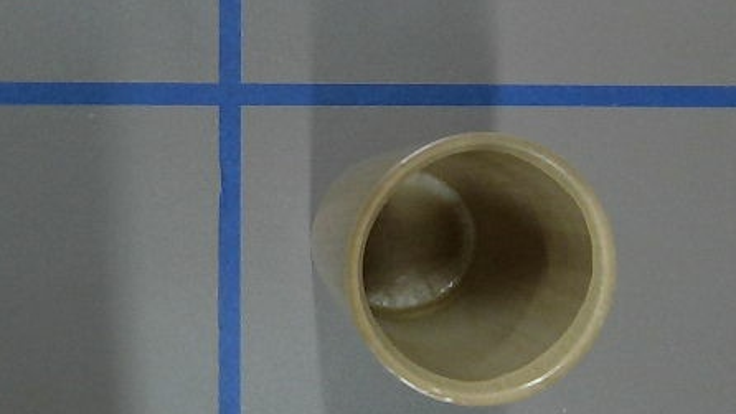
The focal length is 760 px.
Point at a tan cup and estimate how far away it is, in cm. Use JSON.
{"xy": [479, 268], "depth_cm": 33.6}
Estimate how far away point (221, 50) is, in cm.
34.2
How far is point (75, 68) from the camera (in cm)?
33.8
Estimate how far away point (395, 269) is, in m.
0.343
